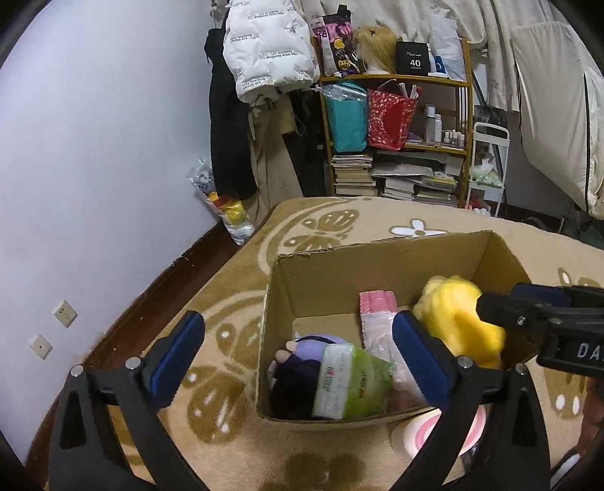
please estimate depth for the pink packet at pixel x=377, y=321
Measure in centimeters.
Approximately 21.4 cm.
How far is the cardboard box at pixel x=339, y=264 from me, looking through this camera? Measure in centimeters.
The depth is 22.0 cm.
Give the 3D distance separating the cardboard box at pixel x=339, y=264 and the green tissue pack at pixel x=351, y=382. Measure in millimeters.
About 116 mm, straight-line.
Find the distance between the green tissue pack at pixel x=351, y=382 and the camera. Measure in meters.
Looks like 0.127 m.
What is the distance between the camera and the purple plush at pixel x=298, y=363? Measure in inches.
Depth: 6.5 in.
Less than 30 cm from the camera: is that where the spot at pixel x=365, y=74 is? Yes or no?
No.
